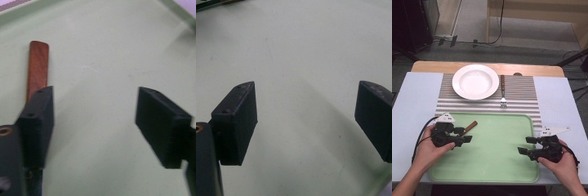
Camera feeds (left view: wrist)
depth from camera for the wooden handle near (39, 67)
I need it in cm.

13.9

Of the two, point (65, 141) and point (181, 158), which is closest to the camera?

point (181, 158)

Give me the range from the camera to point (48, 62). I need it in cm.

15.2

